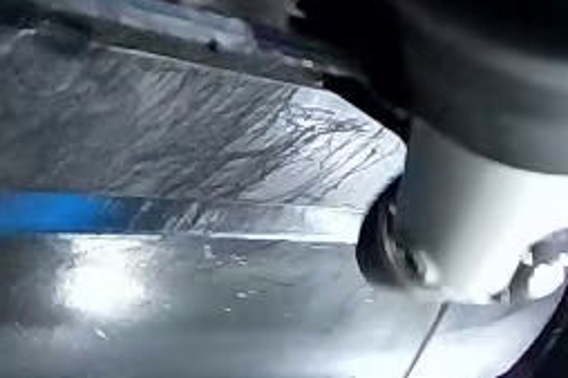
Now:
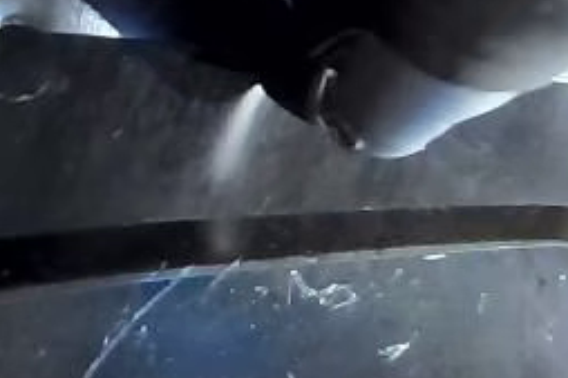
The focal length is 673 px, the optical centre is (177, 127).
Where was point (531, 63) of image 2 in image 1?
moved
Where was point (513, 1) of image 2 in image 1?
on the gripper
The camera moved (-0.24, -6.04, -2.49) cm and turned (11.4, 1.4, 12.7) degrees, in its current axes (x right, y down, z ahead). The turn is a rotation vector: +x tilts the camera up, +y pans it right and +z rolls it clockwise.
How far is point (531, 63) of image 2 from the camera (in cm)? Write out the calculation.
Same point in image 1: it moved, so can't triangulate
Estimated depth: about 7.9 cm
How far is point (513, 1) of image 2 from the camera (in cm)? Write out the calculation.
Same point in image 1: it moves with the camera, so can't triangulate
Estimated depth: about 6.8 cm
